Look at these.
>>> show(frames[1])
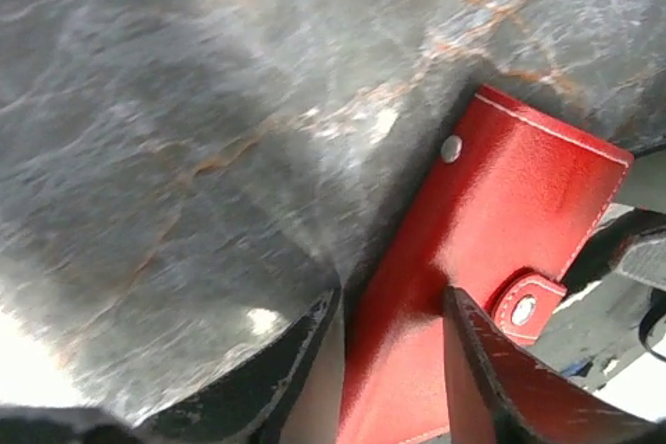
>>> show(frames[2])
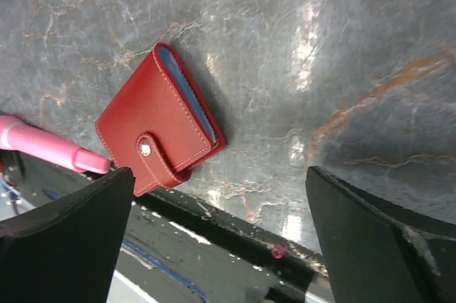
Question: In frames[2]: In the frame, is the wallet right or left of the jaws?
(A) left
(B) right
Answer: (A) left

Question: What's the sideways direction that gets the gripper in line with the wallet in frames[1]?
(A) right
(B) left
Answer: (A) right

